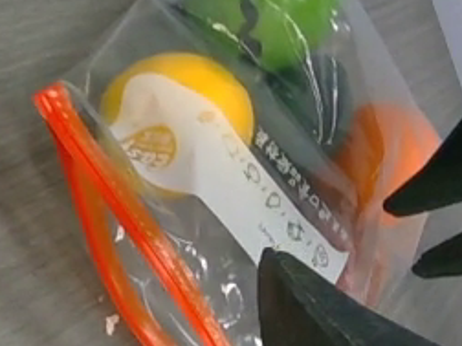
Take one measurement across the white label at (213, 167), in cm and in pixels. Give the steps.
True span: about 12.9 cm
Edges: (123, 101), (344, 264)
Span in pixels = sqrt((344 - 123)^2 + (264 - 101)^2) = 275 px
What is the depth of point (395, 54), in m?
0.604
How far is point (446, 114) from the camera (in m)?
0.654
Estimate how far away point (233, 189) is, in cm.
29.7
